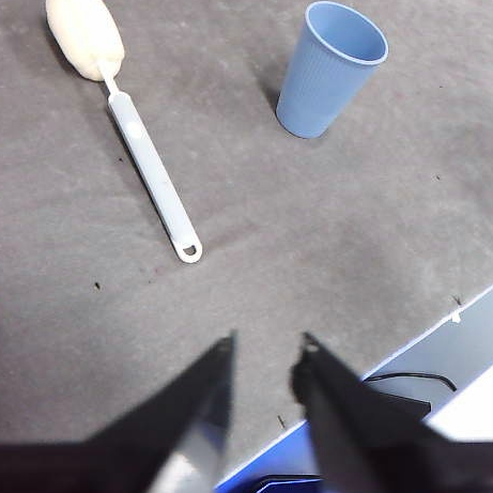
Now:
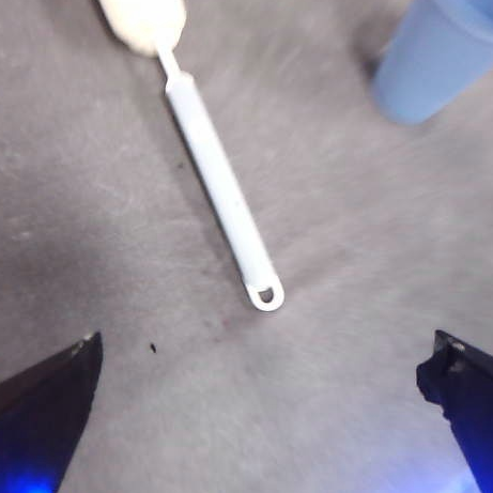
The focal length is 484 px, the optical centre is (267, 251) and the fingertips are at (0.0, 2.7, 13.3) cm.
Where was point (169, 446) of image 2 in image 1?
[110, 353]
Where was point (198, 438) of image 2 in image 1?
[133, 349]
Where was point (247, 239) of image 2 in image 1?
[174, 210]
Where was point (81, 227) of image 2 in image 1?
[39, 199]
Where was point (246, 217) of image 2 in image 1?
[173, 194]
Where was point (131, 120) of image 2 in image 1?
[79, 125]
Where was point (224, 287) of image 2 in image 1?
[155, 245]
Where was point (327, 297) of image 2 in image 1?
[239, 255]
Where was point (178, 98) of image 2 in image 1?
[117, 108]
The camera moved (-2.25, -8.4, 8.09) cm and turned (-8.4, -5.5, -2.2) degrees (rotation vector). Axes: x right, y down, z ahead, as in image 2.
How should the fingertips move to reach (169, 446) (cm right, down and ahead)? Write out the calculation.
In image 1: (110, 353)
Lens distortion: small
Without the rotation = (110, 353) rotated by (8.4, 5.5, 2.2) degrees = (160, 274)
Parallax in y = 274 - 446 = -172 px
Pixels from centre = 274 - 251 = 23 px
Depth = (focal length × move down - pixels from centre × move ahead) / parallax = (484 × (-8.4) - 23 × 8.09) / (-172) = (-4065.6 - 186.07) / (-172) = -4251.67 / (-172) = 24.7 cm
Right of the camera = (x - centre x) × depth / focal length = (169 - 267) × 24.7 / 484 = -5.0 cm
Down from the camera = (y - centre y) × depth / focal length = (446 - 251) × 24.7 / 484 = 10.0 cm
From the fingertips = (right, down, depth) - fingertips = (-5.0, 10.0, 24.7) - (0.0, 2.7, 13.3) = (-5.0, 7.3, 11.4) cm
Between the fingers? no
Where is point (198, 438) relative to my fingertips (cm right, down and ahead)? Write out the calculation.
In image 1: (133, 349)
Lens distortion: small
Without the rotation = (133, 349) rotated by (8.4, 5.5, 2.2) degrees = (182, 271)
Parallax in y = 271 - 438 = -167 px
Pixels from centre = 271 - 251 = 20 px
Depth = (focal length × move down - pixels from centre × move ahead) / parallax = (484 × (-8.4) - 20 × 8.09) / (-167) = (-4065.6 - 161.8) / (-167) = -4227.4 / (-167) = 25.3 cm
Right of the camera = (x - centre x) × depth / focal length = (198 - 267) × 25.3 / 484 = -3.6 cm
Down from the camera = (y - centre y) × depth / focal length = (438 - 251) × 25.3 / 484 = 9.8 cm
From the fingertips = (right, down, depth) - fingertips = (-3.6, 9.8, 25.3) - (0.0, 2.7, 13.3) = (-3.6, 7.1, 12.0) cm
Between the fingers? no
